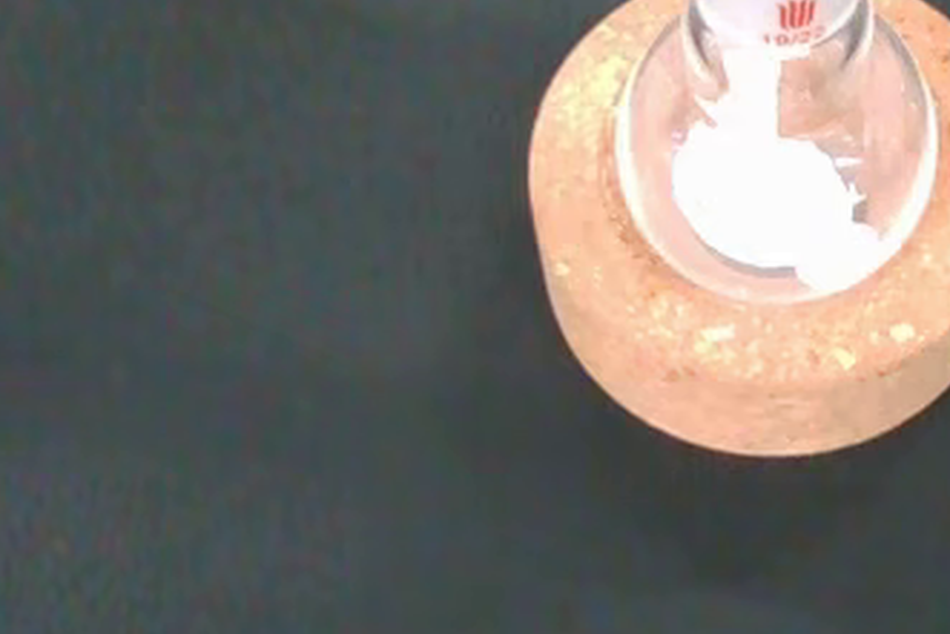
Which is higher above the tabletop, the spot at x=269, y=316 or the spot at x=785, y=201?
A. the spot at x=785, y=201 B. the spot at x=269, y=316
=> A. the spot at x=785, y=201
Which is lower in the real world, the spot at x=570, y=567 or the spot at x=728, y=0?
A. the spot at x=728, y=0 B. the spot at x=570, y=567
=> B. the spot at x=570, y=567
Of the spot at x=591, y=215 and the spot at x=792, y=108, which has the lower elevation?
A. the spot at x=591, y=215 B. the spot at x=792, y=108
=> A. the spot at x=591, y=215
